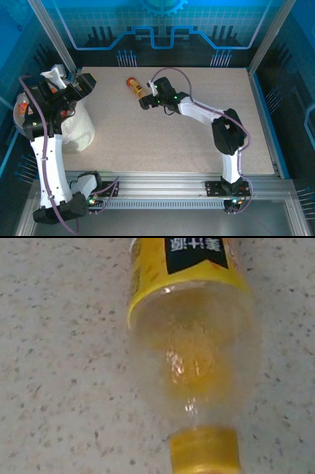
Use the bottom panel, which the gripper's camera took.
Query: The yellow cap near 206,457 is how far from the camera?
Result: Around 19.3 cm.
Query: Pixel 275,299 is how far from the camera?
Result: Around 27.8 cm.
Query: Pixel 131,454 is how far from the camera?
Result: Around 24.3 cm.
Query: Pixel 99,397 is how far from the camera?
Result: Around 26.0 cm.
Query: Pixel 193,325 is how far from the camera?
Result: Around 20.9 cm.
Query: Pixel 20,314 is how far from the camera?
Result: Around 29.2 cm.
